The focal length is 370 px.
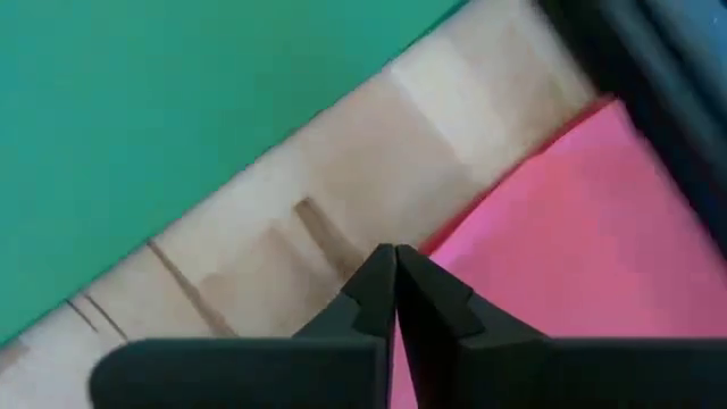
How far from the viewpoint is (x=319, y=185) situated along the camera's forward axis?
12.0 cm

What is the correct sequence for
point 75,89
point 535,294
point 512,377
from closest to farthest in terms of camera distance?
point 512,377 → point 75,89 → point 535,294

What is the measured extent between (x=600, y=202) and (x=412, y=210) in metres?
0.070

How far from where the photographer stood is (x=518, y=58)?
0.425 ft

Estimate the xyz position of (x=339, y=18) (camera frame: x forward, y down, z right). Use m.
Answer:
(0.120, -0.061, -0.008)

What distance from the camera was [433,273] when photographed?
8.7 cm

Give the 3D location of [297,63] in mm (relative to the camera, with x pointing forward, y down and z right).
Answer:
(119, -45, -21)

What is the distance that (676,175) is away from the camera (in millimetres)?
136

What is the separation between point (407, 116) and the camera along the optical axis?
124 millimetres

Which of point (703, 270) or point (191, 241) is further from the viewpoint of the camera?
point (703, 270)

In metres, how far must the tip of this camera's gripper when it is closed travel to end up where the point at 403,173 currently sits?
0.033

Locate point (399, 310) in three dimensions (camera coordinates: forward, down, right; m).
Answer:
(0.094, 0.027, 0.009)

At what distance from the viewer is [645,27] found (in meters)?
0.124

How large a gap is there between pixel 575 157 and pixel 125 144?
149mm

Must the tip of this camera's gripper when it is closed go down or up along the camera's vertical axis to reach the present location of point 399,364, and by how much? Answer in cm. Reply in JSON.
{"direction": "down", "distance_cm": 3.4}

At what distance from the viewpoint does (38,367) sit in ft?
0.357

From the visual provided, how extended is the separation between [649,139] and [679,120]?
0.033 ft

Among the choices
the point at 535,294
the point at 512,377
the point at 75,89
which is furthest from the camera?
the point at 535,294

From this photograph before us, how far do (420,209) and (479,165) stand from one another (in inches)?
1.02

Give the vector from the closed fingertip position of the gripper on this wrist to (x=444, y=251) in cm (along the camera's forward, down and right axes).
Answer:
(1.5, -0.3, 1.6)

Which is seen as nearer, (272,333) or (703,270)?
(272,333)

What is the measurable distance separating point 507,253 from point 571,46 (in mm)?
77

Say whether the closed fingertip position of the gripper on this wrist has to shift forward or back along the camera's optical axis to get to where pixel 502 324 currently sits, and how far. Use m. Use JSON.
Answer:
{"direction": "back", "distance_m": 0.045}

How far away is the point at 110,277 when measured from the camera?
11.1 cm

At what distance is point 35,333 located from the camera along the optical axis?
0.356ft

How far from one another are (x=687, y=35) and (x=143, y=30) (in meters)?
0.178
